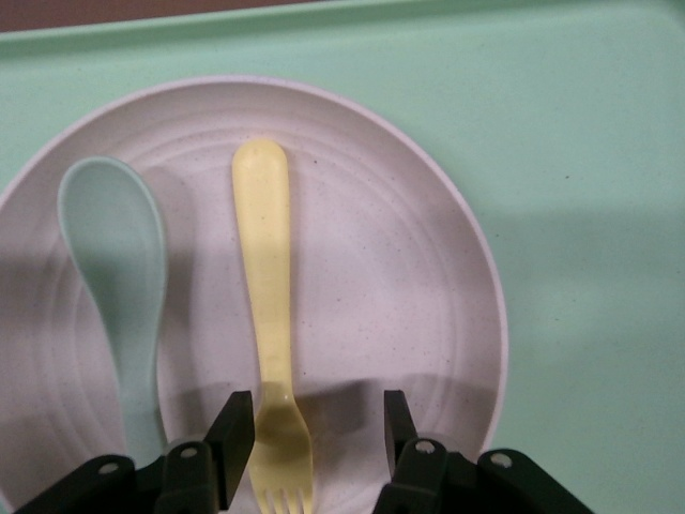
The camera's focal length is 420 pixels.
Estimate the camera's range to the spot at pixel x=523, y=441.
0.178 metres
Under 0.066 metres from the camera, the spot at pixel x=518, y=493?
No
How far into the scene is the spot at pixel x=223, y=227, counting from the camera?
0.168 metres
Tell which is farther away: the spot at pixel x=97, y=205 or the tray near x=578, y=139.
The tray near x=578, y=139
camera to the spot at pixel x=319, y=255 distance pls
0.171 metres
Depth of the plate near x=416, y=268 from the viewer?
0.172 metres
